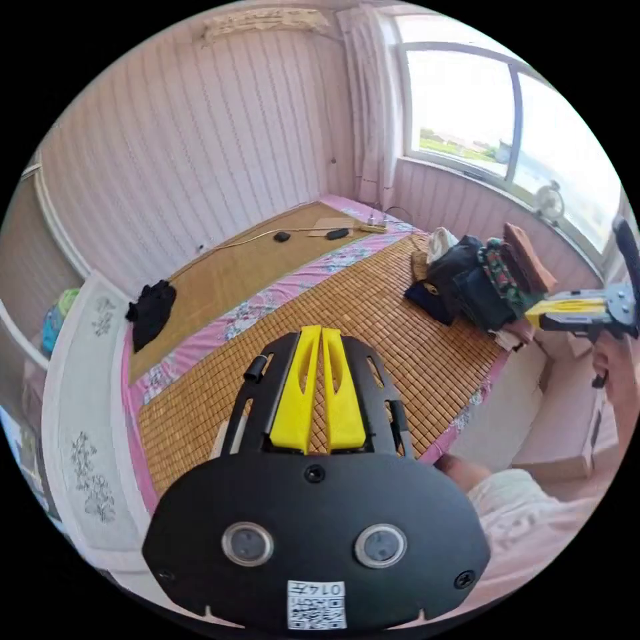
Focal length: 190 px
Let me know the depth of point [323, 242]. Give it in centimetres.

~110.7 cm.

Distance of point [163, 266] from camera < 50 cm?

No.

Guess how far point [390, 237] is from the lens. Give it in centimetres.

~104.1 cm.

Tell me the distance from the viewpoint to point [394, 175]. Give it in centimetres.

~132.3 cm.

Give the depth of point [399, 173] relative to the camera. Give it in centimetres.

~129.1 cm.

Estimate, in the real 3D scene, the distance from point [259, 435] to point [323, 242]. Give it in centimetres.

~119.2 cm.

